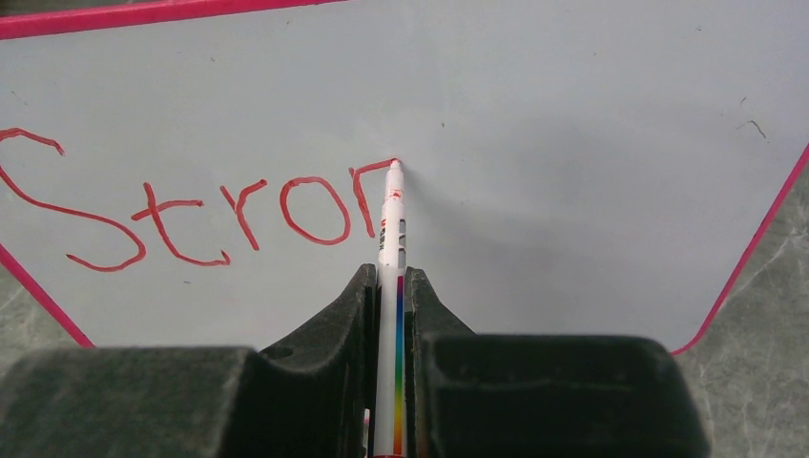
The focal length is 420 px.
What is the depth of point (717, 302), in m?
0.32
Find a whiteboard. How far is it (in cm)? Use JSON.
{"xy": [591, 123], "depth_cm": 19.7}
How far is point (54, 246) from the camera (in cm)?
19.0
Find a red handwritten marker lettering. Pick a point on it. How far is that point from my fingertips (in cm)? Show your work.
Where the fingertips would meet: at (396, 279), depth ~ 14.9 cm
Red handwritten marker lettering: at (296, 181), depth ~ 19.0 cm
Forward = object depth - fingertip depth = 19.0 - 14.9 = 4.1 cm
Right of the fingertips ~ -4.8 cm
Down from the fingertips ~ -3.9 cm
Total distance = sqrt(forward**2 + right**2 + down**2) = sqrt(4.1**2 + (-4.8)**2 + (-3.9)**2) = 7.4 cm
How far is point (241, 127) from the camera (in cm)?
17.0
